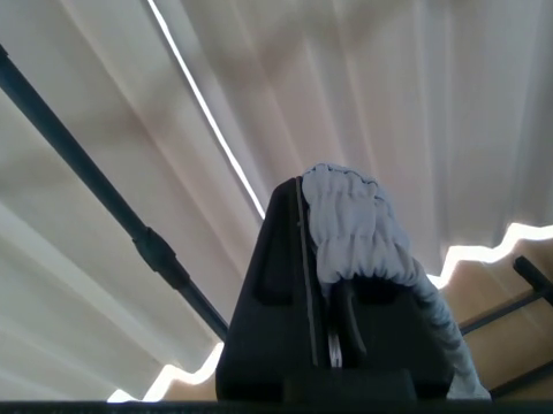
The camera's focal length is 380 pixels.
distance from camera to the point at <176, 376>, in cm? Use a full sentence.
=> The distance from the camera to the point at <176, 376> is 117.1 cm.
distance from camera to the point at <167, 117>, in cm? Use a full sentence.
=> The distance from the camera to the point at <167, 117> is 64.4 cm.
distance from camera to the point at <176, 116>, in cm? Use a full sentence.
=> The distance from the camera to the point at <176, 116> is 64.1 cm.
